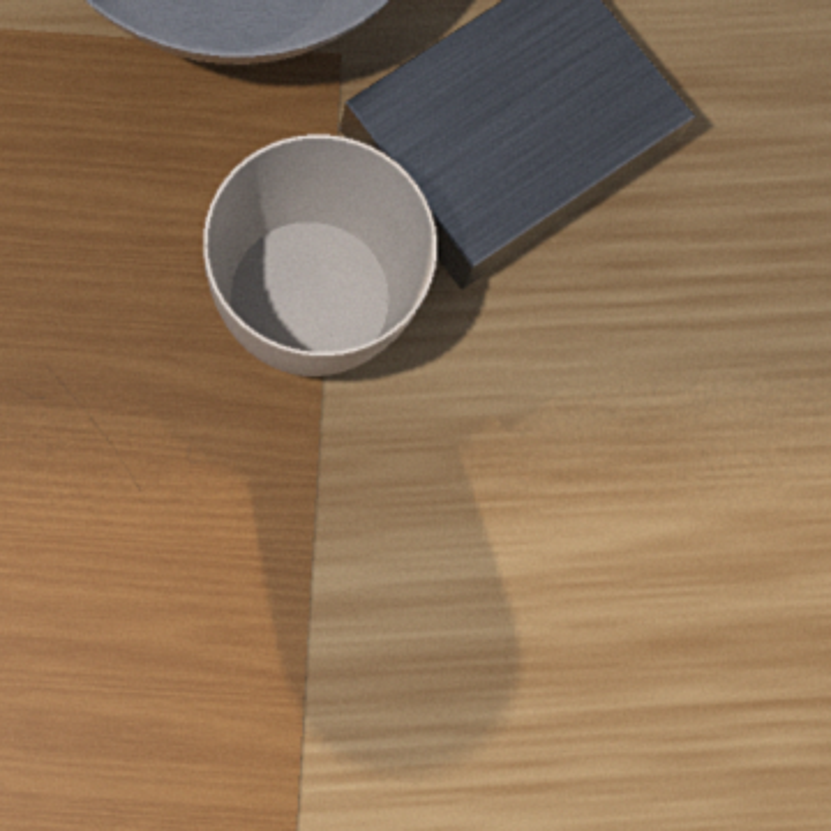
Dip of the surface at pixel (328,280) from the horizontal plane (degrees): 0
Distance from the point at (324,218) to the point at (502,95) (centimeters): 8
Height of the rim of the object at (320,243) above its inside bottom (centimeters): 6
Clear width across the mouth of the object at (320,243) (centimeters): 7
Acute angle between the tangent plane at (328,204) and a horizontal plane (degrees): 76
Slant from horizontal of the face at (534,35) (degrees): 0
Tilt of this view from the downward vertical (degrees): 16
